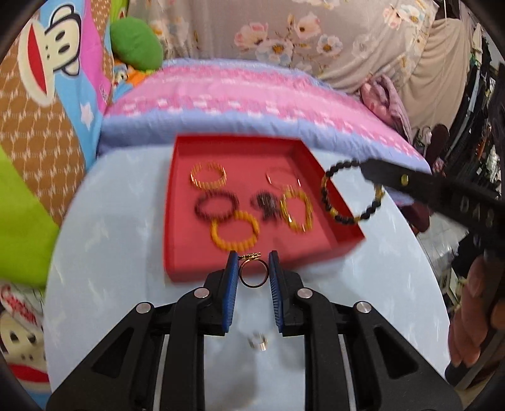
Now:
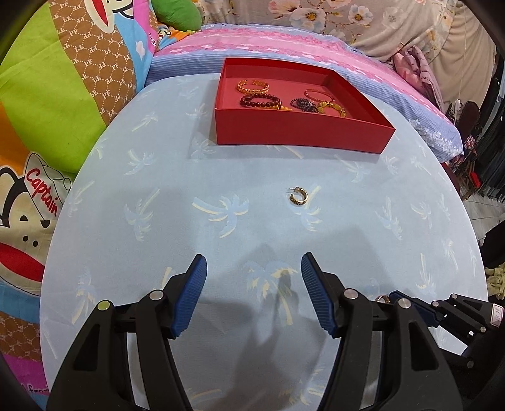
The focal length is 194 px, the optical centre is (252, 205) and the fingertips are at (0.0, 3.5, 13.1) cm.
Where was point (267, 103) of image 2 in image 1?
[224, 213]
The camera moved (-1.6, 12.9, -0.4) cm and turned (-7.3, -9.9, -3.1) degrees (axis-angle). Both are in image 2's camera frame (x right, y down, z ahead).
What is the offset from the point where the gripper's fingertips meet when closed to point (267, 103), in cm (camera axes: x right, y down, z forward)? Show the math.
Same point in image 1: (224, 213)
Lens distortion: too large to triangulate
Depth by eye ≈ 25.9 cm
Right of the camera ≈ 2.2 cm
Down from the camera ≈ -15.0 cm
From the fingertips = (right, down, depth) − fingertips = (2.2, -15.0, 25.9) − (0.0, 3.5, 13.1) = (2.2, -18.5, 12.8) cm
Between the fingers? no
